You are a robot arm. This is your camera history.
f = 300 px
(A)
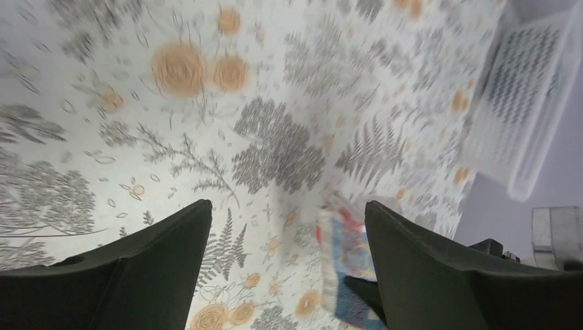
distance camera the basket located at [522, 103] Roughly 58.0 centimeters
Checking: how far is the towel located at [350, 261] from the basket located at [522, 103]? Roughly 54.9 centimeters
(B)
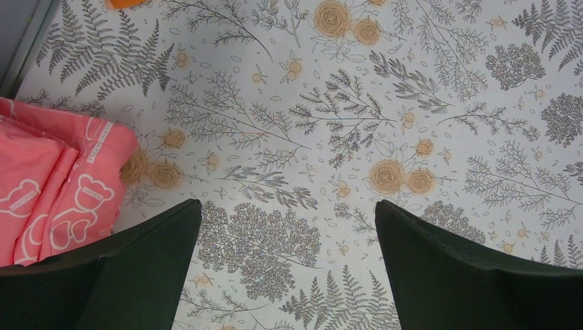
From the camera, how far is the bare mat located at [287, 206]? Roughly 32.2 centimeters
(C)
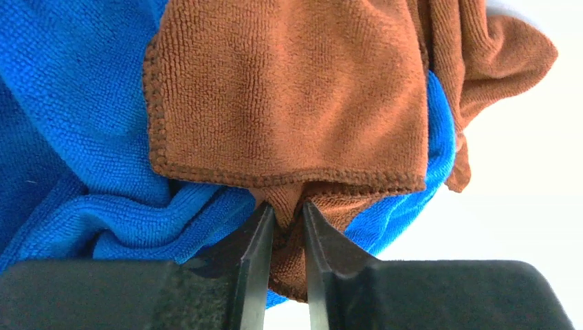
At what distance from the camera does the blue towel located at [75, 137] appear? Roughly 9.6 centimeters
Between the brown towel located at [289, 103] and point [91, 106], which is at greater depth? The brown towel located at [289, 103]
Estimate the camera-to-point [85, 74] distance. Roughly 9.6 centimeters
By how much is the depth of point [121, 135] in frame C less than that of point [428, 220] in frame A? 49.1 centimeters
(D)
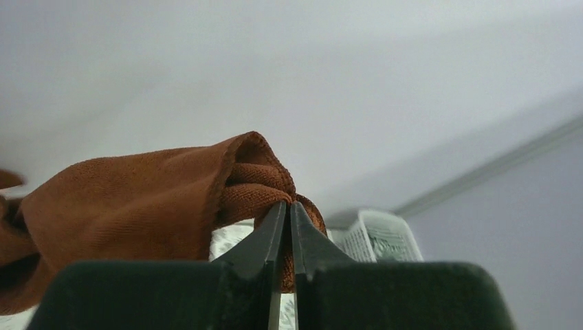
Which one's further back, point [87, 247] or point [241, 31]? Point [241, 31]
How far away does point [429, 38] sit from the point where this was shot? Roughly 36.9 centimeters
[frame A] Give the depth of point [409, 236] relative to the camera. Roughly 9.6 centimeters
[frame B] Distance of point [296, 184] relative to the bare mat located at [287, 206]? Roughly 2.6 centimeters
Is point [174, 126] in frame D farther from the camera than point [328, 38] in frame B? Yes
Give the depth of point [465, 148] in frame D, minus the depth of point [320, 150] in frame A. 34.0 centimeters
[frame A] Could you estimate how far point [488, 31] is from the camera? Roughly 54.3 centimeters
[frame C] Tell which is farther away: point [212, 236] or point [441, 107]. Point [441, 107]
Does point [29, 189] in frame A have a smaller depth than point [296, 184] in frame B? Yes
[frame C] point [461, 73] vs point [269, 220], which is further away Point [461, 73]
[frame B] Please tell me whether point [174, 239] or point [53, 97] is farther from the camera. Point [53, 97]
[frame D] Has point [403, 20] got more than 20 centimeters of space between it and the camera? Yes
